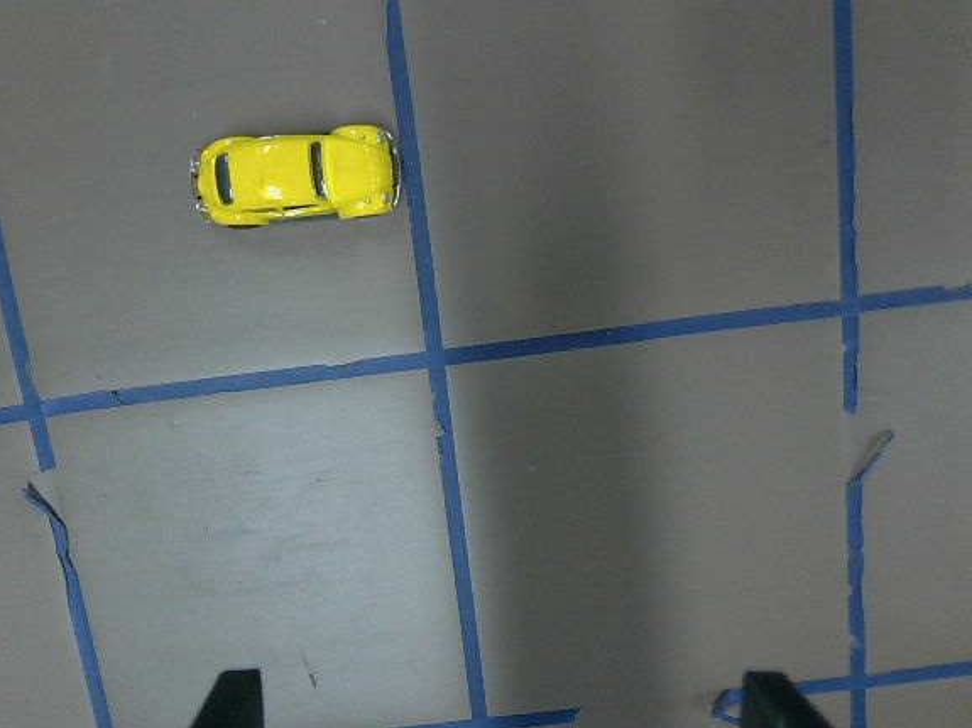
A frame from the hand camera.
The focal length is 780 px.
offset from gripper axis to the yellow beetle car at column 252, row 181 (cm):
11 to the left / 15 up
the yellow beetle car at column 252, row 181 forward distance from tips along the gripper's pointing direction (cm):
27
